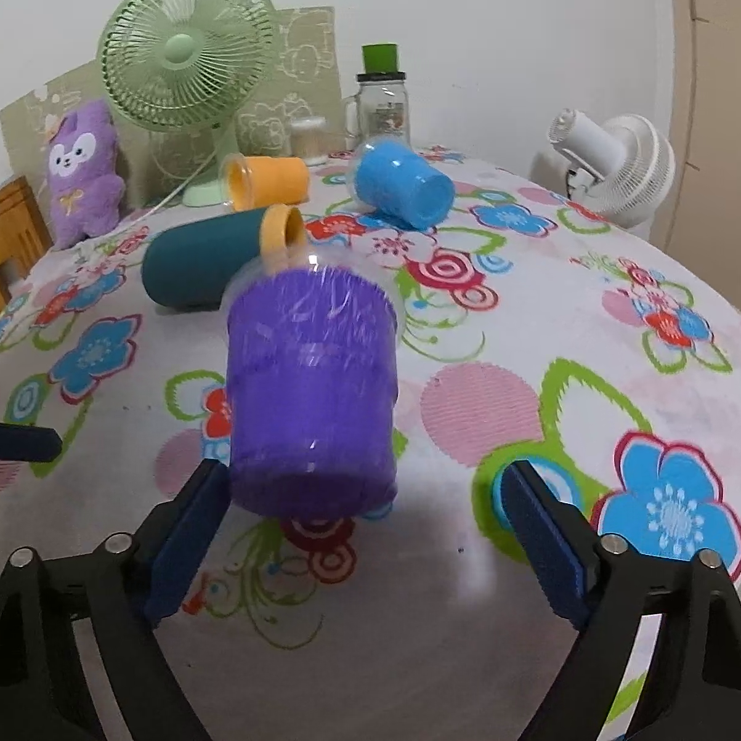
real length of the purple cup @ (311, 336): 0.084 m
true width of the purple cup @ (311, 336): 0.055 m
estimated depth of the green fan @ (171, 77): 0.286 m
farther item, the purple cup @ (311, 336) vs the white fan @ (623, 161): The white fan
